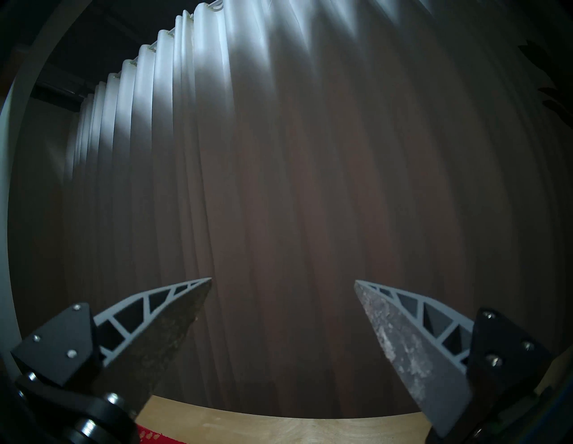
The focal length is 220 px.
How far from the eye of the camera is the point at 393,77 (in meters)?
0.774

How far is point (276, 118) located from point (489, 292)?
1082mm

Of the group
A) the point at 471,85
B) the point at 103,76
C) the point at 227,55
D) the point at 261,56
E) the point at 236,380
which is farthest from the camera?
the point at 103,76

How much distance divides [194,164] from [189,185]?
0.378ft

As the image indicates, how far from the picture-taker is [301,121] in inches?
35.50

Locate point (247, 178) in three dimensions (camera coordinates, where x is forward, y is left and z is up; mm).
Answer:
(972, 161, 188)

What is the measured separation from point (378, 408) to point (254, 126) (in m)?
1.305

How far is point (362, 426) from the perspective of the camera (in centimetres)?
25.4

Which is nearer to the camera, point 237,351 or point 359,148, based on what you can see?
point 359,148

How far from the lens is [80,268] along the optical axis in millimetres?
1447

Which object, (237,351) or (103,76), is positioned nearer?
(237,351)

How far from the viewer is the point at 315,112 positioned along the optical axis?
35.22 inches

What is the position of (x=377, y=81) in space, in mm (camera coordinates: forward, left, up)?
(806, -381, 562)

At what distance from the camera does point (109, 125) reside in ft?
4.870

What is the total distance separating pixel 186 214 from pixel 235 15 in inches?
49.43

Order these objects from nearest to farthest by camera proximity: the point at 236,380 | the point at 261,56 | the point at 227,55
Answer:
the point at 236,380, the point at 261,56, the point at 227,55

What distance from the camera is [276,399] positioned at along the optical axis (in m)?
0.848

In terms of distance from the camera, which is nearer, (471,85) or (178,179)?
(471,85)

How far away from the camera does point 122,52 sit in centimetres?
217.5

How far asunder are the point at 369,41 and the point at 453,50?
14.26 inches

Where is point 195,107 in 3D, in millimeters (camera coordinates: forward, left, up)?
(1135, 482, 622)

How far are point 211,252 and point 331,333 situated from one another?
633 millimetres

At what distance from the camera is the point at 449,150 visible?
69.4cm
